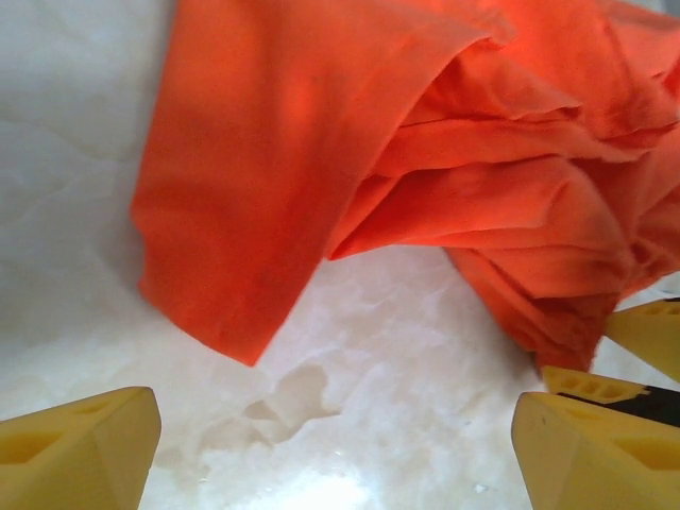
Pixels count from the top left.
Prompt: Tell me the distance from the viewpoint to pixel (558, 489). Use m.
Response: 0.077 m

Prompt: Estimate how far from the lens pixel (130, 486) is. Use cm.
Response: 8.3 cm

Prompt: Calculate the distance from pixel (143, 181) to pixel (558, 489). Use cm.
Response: 14.9 cm

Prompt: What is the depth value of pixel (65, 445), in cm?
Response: 6.6 cm

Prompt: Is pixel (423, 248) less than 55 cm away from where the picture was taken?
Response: yes

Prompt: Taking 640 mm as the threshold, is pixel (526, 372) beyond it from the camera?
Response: no

